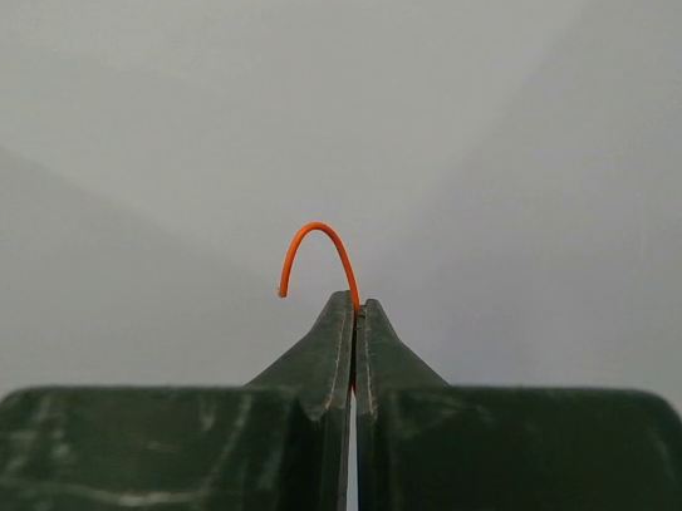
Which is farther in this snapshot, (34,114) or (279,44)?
(34,114)

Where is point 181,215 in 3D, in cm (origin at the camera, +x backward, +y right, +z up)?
(-51.0, -16.3, 4.1)

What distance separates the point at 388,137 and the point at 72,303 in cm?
41.1

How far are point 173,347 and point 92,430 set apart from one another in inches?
23.24

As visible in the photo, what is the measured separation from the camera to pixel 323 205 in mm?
483

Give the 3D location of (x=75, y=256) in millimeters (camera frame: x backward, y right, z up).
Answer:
(-550, -290, -1)

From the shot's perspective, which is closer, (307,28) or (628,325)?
(307,28)

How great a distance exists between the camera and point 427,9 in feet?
1.29

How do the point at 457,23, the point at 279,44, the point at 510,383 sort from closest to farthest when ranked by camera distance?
the point at 457,23
the point at 279,44
the point at 510,383

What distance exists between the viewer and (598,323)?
1.639ft

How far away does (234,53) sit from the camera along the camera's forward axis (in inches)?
16.98

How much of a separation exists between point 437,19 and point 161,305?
41.2 cm

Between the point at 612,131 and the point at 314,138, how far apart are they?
0.867 feet

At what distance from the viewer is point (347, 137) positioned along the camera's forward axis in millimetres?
451

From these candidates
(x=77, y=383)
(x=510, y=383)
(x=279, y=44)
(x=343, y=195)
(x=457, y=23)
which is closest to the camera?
(x=457, y=23)

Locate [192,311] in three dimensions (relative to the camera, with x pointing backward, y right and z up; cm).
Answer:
(-56.2, -16.6, -6.3)

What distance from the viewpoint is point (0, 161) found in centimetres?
51.0

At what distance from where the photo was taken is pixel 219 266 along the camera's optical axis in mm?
531

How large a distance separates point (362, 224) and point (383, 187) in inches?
1.71

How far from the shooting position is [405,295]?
1.692ft

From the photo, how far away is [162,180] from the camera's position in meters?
0.49

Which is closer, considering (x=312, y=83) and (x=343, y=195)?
(x=312, y=83)

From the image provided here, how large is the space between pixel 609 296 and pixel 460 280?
0.15 metres
